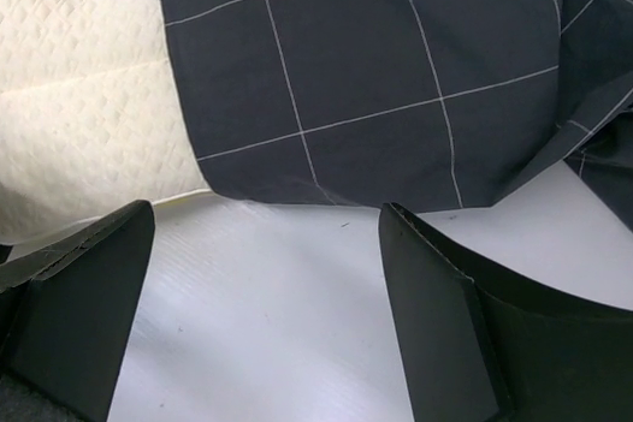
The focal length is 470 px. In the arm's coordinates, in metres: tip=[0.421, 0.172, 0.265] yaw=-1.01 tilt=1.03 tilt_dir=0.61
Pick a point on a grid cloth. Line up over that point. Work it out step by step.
Grid cloth: pixel (409, 35)
Going straight down, the gripper lands at: (295, 224)
Offset right in the picture ≈ 0.077 m
Offset up in the picture ≈ 0.115 m
Picture right, in the arm's axes = (cos(yaw), sin(yaw)) = (cos(-1.01), sin(-1.01)) = (0.532, -0.847)
Picture up, in the arm's axes = (-sin(yaw), cos(yaw)) = (0.847, 0.532)
Move = offset right · picture right + offset up · picture up = 0.077 · (0.532, -0.847) + 0.115 · (0.847, 0.532) = (0.138, -0.004) m
Goal = tip + move = (0.421, 0.172) + (0.138, -0.004) = (0.559, 0.168) m
Distance to move = √(0.138² + (-0.004)²) = 0.138 m
Lined up before the move (within 0.02 m)? 0.138 ≥ 0.02, so no
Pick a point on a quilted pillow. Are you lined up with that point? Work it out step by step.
Quilted pillow: pixel (33, 53)
Going straight down, the gripper lands at: (295, 224)
Offset right in the picture ≈ -0.185 m
Offset up in the picture ≈ 0.121 m
Picture right, in the arm's axes = (cos(yaw), sin(yaw)) = (cos(-1.01), sin(-1.01)) = (0.532, -0.847)
Picture up, in the arm's axes = (-sin(yaw), cos(yaw)) = (0.847, 0.532)
Move = offset right · picture right + offset up · picture up = -0.185 · (0.532, -0.847) + 0.121 · (0.847, 0.532) = (0.004, 0.221) m
Goal = tip + move = (0.421, 0.172) + (0.004, 0.221) = (0.425, 0.393) m
Distance to move = √(0.004² + 0.221²) = 0.221 m
Lined up (within 0.02 m)? 0.221 ≥ 0.02, so no
